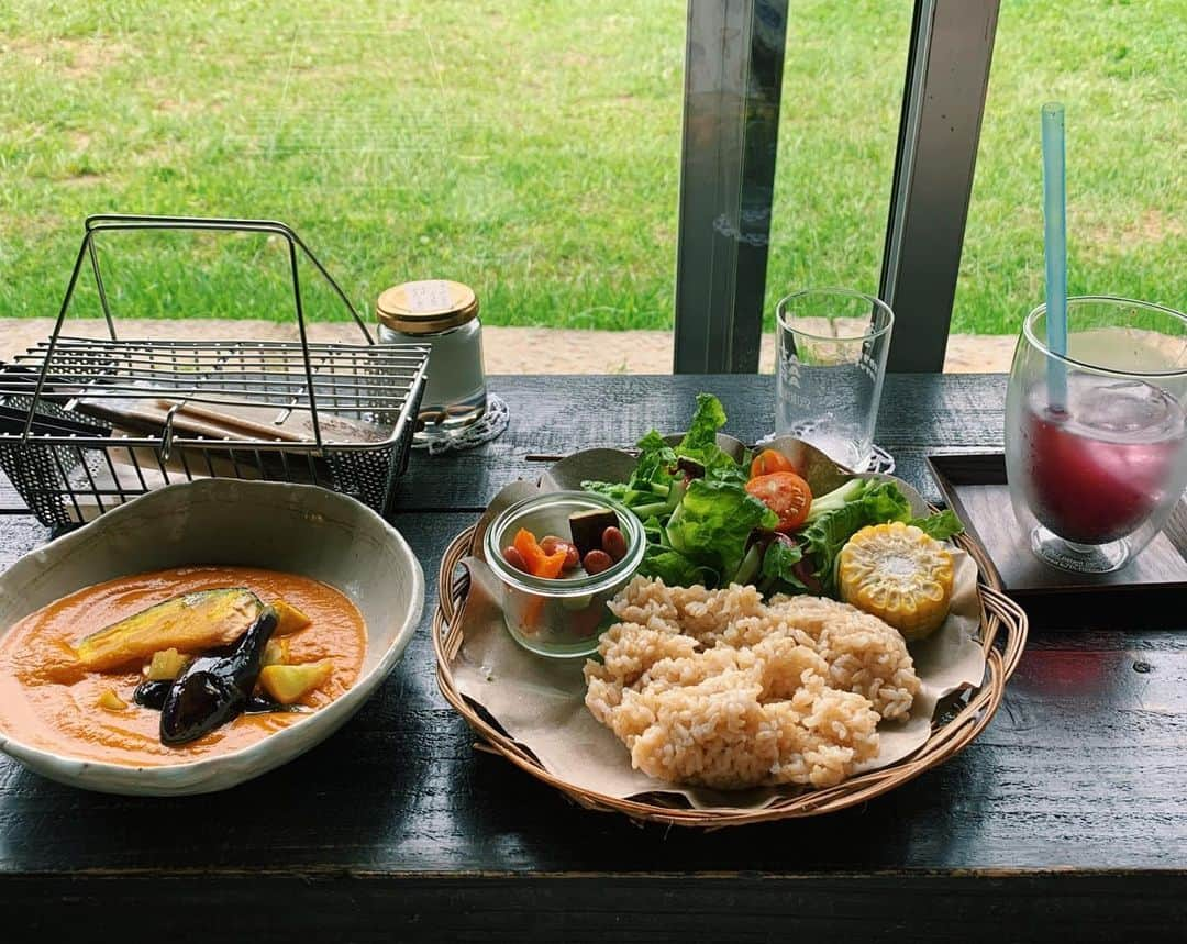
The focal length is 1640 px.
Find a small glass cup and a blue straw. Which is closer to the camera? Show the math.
Small glass cup: pixel (832, 369), depth ≈ 86.1 cm
Blue straw: pixel (1054, 253), depth ≈ 75.9 cm
Compare the depths: 75.9 < 86.1
Answer: blue straw
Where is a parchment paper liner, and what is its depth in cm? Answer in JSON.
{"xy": [559, 682], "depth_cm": 71.9}
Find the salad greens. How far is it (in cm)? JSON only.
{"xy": [739, 521], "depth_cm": 73.7}
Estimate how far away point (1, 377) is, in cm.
85.0
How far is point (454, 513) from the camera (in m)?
0.869
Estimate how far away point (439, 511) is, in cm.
87.0
